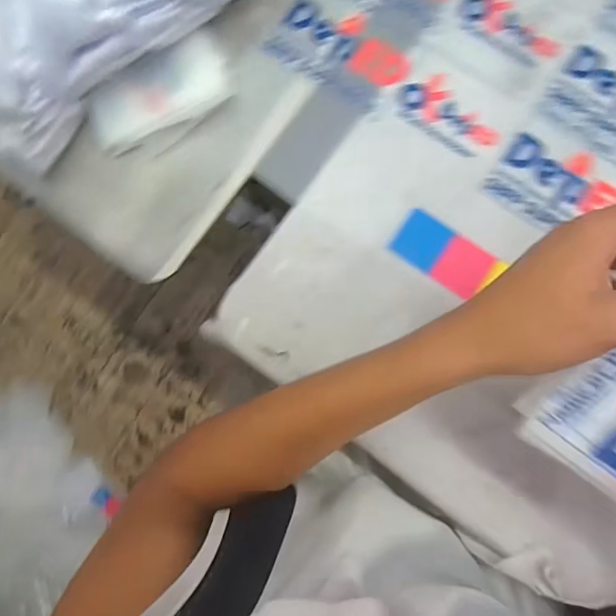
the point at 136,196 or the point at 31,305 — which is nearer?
the point at 136,196

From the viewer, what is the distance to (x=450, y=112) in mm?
409

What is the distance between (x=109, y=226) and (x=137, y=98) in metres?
0.118

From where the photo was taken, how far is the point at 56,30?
1.158 feet

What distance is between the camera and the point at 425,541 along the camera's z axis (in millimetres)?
358

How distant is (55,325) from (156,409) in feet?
1.161

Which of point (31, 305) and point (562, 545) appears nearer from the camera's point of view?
point (562, 545)

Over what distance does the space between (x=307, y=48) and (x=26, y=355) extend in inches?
44.64

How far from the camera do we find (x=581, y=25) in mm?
407

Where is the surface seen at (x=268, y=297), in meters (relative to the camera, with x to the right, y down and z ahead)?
(-0.035, -0.009, 0.404)

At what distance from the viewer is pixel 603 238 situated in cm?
23.0

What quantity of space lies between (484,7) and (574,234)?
0.293m

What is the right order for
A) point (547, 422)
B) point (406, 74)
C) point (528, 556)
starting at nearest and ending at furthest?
point (547, 422), point (528, 556), point (406, 74)

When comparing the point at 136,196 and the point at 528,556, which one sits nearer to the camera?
the point at 528,556

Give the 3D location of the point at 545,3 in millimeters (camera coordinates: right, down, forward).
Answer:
(213, -274, 411)

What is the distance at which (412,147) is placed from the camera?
408 mm

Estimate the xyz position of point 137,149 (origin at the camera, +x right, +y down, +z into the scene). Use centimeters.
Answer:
(-15.7, -14.6, 42.1)

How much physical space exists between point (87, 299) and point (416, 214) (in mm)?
1068

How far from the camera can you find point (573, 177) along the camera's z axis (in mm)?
397

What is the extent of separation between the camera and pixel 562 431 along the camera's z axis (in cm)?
25.5

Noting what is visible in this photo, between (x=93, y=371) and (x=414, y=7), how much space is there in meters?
1.120

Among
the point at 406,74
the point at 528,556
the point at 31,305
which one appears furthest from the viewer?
the point at 31,305

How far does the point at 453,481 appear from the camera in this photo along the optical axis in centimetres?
39.0
